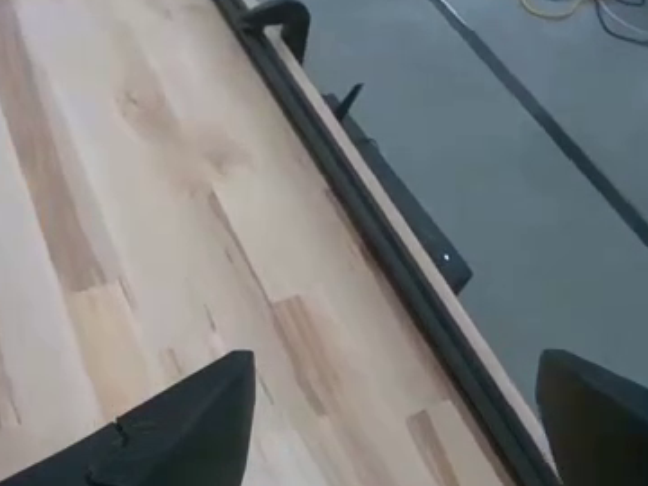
> What's the camera's distance to the spot at pixel (245, 254)?
About 0.45 metres
> How far away does the spot at pixel (371, 15) sit from the point where this was shot?
About 2.27 metres
> camera to the spot at pixel (535, 72) distance pls
About 2.27 metres
> The spot at pixel (9, 216): less than 0.2 metres from camera?
No
> Estimate how far from the lens the spot at pixel (499, 125) is.
About 2.04 metres
> What's the distance to the spot at pixel (186, 272) from the camera position?
About 0.43 metres
> What's the range from the camera to the spot at pixel (560, 184)?
About 1.92 metres
> What is the direct line distance between the spot at pixel (245, 254) and the spot at pixel (535, 72)?
About 2.13 metres
